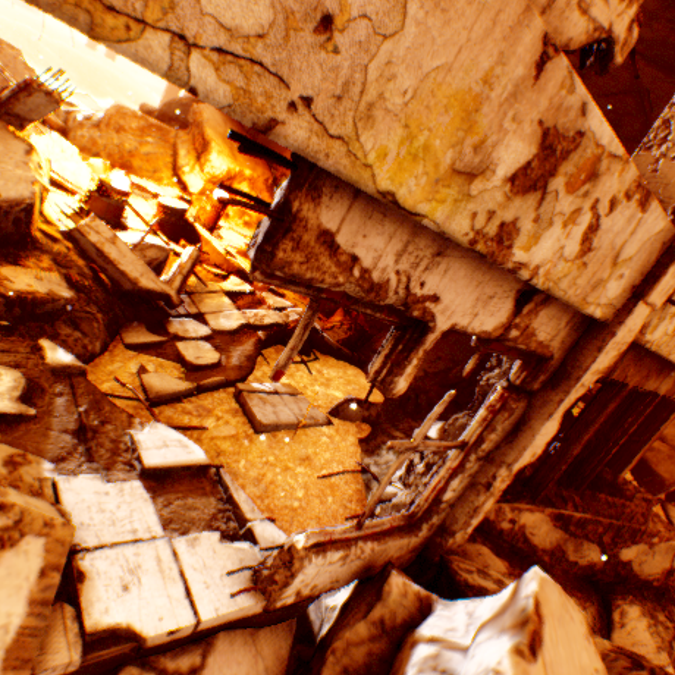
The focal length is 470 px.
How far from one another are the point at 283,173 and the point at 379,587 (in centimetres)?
1358

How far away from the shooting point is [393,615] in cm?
297

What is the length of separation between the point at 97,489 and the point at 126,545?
0.43 meters

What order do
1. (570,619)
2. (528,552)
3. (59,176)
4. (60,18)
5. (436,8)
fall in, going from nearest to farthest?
(60,18) < (436,8) < (570,619) < (528,552) < (59,176)

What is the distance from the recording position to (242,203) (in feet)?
4.45

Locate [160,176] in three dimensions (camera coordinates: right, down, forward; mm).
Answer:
(-4804, -4364, 12467)

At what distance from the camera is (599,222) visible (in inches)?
90.2

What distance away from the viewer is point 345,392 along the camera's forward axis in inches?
252

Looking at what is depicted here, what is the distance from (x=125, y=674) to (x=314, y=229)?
2321 millimetres

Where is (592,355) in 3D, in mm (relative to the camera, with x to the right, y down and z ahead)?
(1667, 115, 3136)

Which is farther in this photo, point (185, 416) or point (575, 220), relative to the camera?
point (185, 416)

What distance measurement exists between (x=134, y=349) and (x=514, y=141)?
16.3 feet

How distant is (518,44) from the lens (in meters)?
1.41

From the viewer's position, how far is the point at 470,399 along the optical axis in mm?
6774

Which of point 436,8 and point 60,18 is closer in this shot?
point 60,18

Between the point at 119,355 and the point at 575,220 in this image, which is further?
the point at 119,355

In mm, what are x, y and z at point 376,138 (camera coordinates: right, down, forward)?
(107, -561, 1308)

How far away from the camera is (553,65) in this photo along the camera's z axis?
154 centimetres

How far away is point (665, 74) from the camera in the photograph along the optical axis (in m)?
6.39

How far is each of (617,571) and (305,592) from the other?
3.31m

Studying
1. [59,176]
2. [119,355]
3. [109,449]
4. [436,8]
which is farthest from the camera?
[59,176]

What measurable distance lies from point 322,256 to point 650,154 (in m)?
2.72

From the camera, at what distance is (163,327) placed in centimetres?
601
